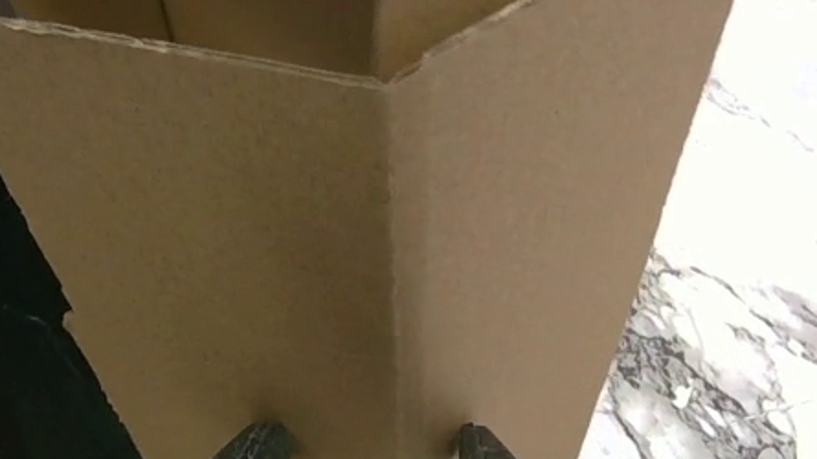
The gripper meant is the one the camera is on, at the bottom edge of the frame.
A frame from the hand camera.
> Can you tell me the distance from the gripper's fingers to the cardboard at pixel (x=344, y=243)?
1: 58 millimetres
2: 109 millimetres
1
